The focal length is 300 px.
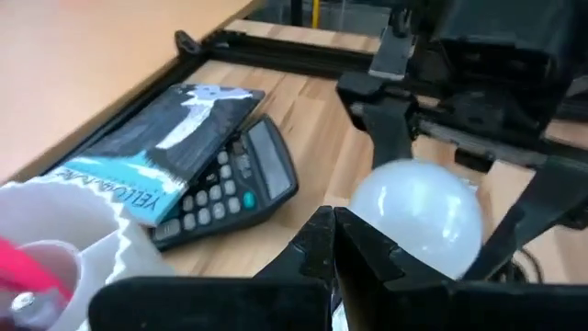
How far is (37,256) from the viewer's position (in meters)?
0.158

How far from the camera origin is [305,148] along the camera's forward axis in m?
0.356

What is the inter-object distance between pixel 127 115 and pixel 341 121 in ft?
0.893

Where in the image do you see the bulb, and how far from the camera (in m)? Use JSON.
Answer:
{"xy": [418, 216], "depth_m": 0.119}

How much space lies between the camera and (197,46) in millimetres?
487

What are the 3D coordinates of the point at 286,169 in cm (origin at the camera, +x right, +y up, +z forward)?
(-1.0, -0.1, 27.2)

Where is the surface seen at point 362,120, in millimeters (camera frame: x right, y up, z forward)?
(44, 32, 200)

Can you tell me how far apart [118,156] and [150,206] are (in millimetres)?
97

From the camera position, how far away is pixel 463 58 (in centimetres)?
14.1

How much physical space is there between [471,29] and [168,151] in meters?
0.284

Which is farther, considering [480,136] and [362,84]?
[362,84]

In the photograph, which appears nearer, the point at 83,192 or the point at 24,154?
the point at 83,192

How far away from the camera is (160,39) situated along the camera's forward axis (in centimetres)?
58.2

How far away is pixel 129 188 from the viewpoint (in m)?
0.274

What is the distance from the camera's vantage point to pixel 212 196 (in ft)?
0.899

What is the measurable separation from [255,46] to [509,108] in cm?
44.1

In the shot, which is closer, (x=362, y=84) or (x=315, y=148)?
(x=362, y=84)

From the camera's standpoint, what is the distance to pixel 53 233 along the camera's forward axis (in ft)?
0.550
